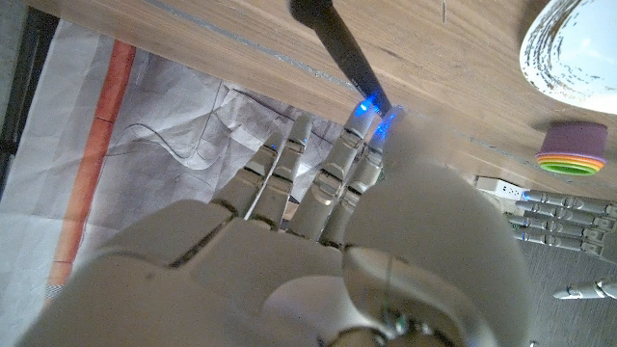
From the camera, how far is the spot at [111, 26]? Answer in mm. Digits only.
401
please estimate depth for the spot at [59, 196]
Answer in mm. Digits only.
470
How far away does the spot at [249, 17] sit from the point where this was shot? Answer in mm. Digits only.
254
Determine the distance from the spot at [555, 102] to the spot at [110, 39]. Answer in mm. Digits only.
775
